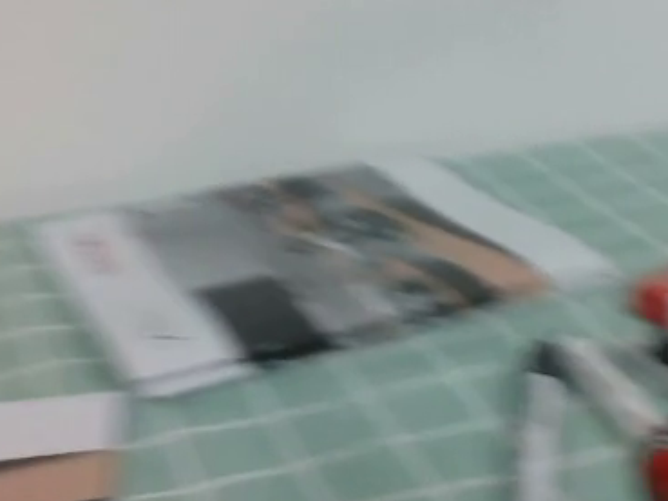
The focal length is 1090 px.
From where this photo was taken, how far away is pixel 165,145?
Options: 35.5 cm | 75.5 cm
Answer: 75.5 cm
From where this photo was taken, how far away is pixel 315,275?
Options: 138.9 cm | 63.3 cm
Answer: 63.3 cm
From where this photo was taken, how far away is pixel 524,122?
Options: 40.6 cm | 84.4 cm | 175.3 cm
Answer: 84.4 cm
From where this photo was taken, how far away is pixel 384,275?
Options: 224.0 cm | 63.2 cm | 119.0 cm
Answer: 63.2 cm
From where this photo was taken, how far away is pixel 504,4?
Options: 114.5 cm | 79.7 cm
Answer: 79.7 cm
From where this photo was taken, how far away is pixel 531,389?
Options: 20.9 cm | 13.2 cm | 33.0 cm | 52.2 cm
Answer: 52.2 cm
